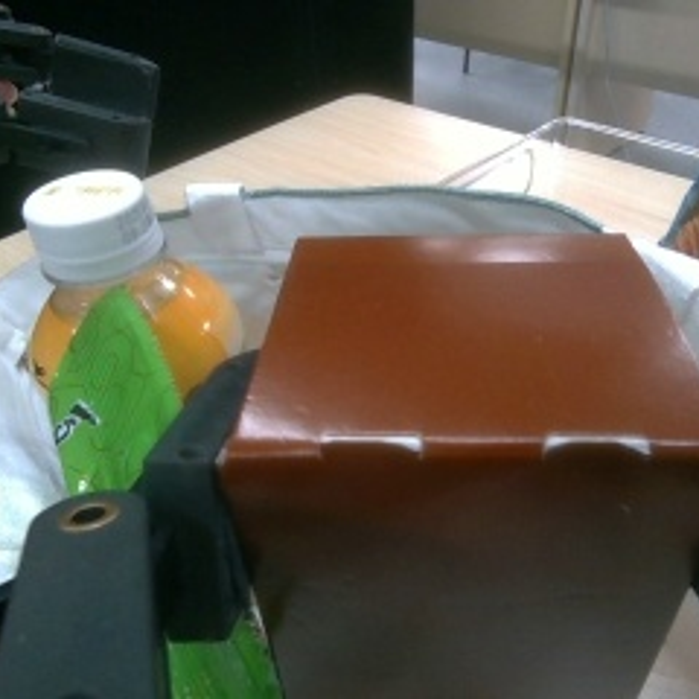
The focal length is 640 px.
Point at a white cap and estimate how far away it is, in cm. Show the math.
Position in the image: (106, 275)
Edge pixels: (36, 247), (152, 207)
Size in pixels = sqrt((152 - 36)^2 + (247 - 207)^2) = 123 px
Real size: about 2.9 cm
Depth = focal length * real size / size in pixels = 640 * 2.9 / 123 = 15.1 cm
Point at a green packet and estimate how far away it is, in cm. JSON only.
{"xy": [115, 394], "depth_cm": 14.2}
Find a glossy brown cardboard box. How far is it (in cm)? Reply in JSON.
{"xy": [479, 423], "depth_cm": 7.1}
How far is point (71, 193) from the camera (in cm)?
15.7
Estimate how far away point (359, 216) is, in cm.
22.1
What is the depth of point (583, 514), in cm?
7.3
